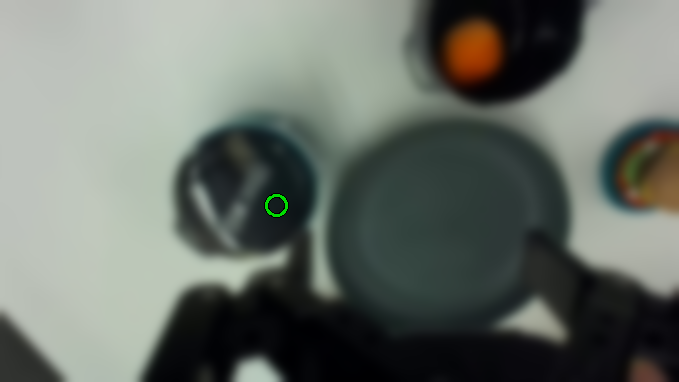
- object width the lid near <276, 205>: 11 cm
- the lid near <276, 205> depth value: 32 cm
